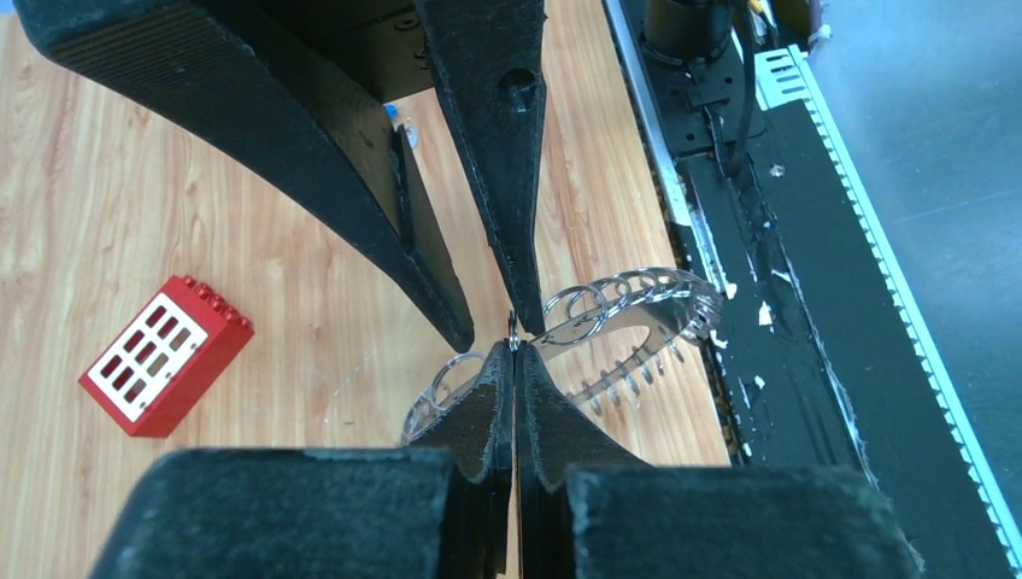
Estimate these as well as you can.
The real-world width of the red block near (151, 376) is close to 3 inches.
